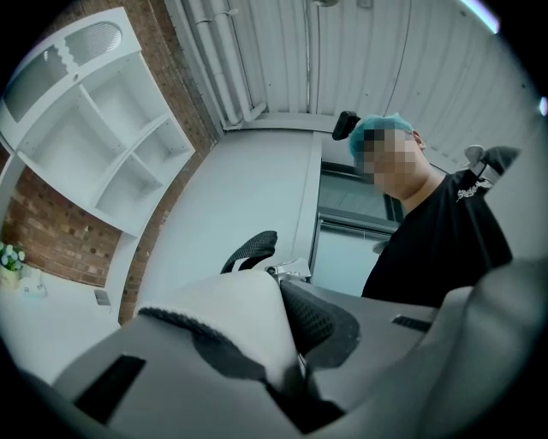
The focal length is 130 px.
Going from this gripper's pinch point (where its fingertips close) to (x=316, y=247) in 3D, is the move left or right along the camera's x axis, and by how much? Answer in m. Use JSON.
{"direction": "right", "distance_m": 0.295}

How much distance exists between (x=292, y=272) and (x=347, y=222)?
978mm

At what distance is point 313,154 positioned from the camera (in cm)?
105.2

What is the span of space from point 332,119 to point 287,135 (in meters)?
0.54

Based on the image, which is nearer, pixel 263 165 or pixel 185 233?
pixel 185 233

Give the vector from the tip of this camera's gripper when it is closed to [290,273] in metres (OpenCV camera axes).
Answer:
(0.022, 0.046, 0.115)

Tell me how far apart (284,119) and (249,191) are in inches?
37.42

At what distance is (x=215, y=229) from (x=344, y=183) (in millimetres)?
1465

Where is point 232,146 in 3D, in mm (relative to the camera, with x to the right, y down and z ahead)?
(-456, -792, 1270)

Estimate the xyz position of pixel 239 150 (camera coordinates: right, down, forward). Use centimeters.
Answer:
(-35.7, -69.8, 121.0)

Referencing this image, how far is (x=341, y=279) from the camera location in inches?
33.98

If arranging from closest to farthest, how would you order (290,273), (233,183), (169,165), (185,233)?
1. (290,273)
2. (169,165)
3. (185,233)
4. (233,183)

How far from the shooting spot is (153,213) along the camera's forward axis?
79.6cm

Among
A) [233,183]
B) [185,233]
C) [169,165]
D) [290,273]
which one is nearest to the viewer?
[290,273]

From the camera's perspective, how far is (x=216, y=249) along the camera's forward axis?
2.514 ft

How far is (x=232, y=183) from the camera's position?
100.0 cm

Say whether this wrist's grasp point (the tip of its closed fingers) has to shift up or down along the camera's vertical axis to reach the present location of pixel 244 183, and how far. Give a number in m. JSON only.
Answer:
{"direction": "up", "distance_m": 0.326}

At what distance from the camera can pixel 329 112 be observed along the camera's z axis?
44.85 inches

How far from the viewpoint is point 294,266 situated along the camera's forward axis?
0.23 m

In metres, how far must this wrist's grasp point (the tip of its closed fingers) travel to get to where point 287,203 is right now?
0.77

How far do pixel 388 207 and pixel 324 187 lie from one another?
32.14 inches

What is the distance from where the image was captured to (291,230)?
30.55 inches

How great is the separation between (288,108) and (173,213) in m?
1.64

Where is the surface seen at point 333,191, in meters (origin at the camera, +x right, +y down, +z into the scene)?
(0.673, -0.307, 1.377)

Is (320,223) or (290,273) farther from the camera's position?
(320,223)

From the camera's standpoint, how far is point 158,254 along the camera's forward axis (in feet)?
2.60

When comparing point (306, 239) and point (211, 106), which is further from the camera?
point (211, 106)
